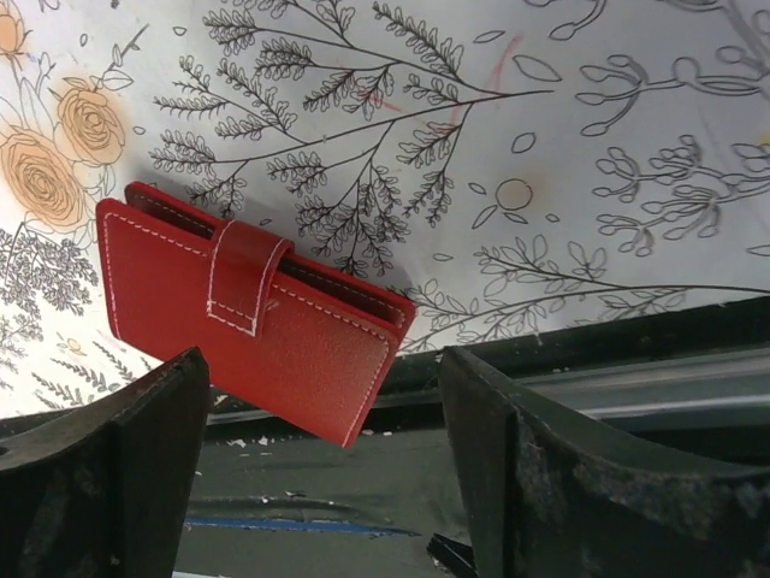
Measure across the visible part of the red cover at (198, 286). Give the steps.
Actual span ≈ 10.4 cm
Edges: (98, 238), (383, 376)
Apparent span = √((383 - 98)² + (376 - 238)²) = 317 px
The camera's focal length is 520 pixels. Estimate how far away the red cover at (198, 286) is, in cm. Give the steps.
Distance = focal length × actual span / apparent span = 520 × 10.4 / 317 = 17.1 cm
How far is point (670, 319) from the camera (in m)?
0.140
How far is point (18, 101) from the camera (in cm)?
18.1
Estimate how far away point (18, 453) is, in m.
0.073
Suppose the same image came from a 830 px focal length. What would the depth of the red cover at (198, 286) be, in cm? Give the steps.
Distance = focal length × actual span / apparent span = 830 × 10.4 / 317 = 27.2 cm
